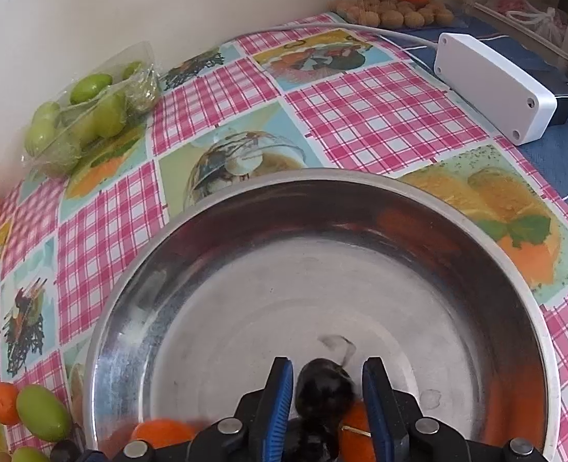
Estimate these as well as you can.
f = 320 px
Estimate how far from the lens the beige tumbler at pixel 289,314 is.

No beige tumbler in view, so I can't say.

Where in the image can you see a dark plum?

324,392

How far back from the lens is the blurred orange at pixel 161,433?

approx. 12.4 centimetres

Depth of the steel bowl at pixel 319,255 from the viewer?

approx. 17.3 centimetres

